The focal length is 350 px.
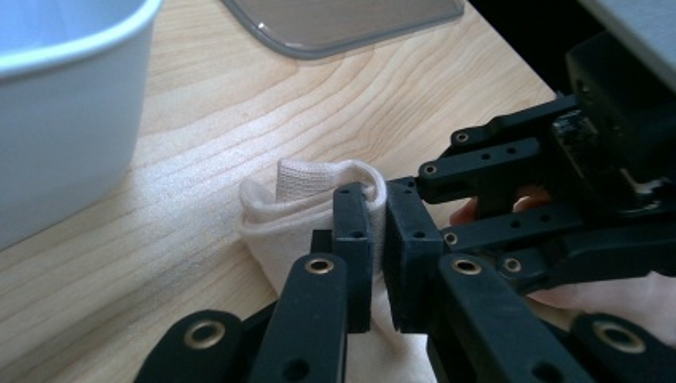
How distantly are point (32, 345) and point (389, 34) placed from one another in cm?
28.9

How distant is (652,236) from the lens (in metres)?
0.106

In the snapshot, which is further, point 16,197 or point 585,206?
point 585,206

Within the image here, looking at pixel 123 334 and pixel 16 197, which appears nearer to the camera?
pixel 16 197

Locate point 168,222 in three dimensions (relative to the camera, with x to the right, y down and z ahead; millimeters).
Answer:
(-65, 12, 133)

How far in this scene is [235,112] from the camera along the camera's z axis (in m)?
0.173

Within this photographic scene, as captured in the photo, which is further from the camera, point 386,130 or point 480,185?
point 386,130

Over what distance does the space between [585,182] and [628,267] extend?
0.099 ft

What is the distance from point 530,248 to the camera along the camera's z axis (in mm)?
121

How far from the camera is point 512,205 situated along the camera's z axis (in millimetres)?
156

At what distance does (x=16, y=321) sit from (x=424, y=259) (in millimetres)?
117

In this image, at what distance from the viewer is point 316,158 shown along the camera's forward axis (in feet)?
0.607

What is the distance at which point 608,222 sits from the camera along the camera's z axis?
0.115 metres

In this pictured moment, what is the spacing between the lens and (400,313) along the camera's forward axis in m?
0.070

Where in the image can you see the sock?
[319,198]

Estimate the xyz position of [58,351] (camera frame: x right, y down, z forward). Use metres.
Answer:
(-0.082, 0.047, 0.100)

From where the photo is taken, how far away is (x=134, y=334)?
0.111 metres

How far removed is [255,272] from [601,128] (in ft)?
0.448
